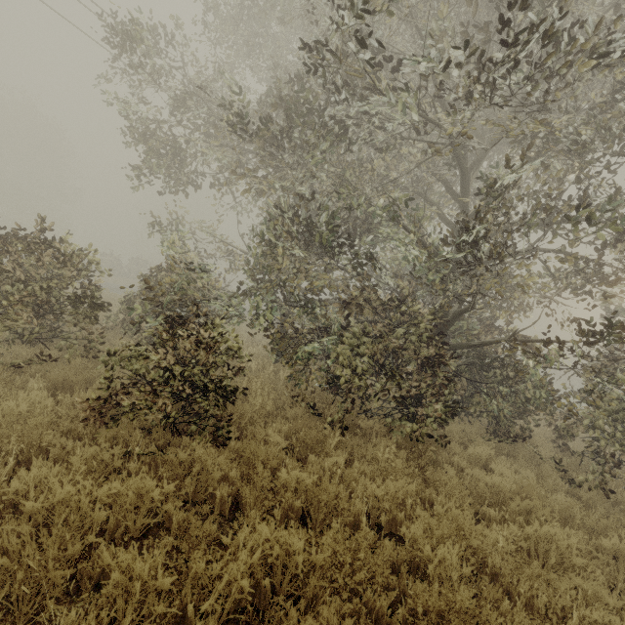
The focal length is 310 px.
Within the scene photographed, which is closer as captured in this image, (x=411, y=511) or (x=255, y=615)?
(x=255, y=615)

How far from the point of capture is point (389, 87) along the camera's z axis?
4645mm

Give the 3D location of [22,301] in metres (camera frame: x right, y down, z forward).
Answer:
(-5.25, -0.20, 5.66)

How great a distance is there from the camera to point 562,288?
652 centimetres

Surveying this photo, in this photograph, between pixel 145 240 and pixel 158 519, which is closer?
pixel 158 519

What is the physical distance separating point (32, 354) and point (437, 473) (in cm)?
829

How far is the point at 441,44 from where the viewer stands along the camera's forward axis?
15.0ft

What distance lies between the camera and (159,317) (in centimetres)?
684

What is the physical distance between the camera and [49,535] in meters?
3.17

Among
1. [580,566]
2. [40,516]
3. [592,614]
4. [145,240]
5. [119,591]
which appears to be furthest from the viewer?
[145,240]

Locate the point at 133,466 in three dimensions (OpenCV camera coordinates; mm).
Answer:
(-2343, 2011, 4086)

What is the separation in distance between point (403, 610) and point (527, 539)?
286 centimetres

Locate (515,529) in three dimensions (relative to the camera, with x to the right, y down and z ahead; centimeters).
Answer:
(309, 331, 476)

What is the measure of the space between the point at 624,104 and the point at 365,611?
782cm

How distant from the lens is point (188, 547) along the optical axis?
10.5ft

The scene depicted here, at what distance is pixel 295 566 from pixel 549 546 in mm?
3719

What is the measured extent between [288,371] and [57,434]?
5.89 metres

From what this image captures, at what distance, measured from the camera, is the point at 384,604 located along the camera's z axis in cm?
297

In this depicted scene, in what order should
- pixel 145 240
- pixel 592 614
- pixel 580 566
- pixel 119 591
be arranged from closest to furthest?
pixel 119 591 < pixel 592 614 < pixel 580 566 < pixel 145 240

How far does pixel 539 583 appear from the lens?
139 inches

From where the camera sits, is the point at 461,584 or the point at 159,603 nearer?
the point at 159,603
